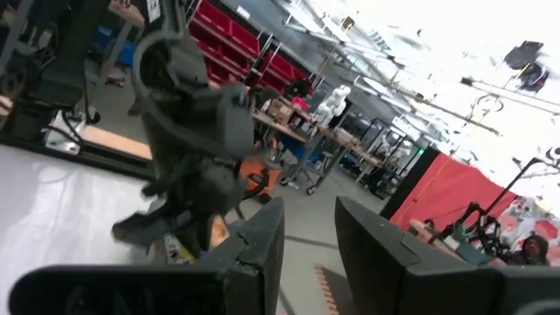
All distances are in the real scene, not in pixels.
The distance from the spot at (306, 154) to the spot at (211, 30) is 2.14 m.
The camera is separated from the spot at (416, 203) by 3.89 m.
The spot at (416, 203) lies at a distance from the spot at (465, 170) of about 0.76 m.
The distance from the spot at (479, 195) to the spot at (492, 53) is 1.85 m.
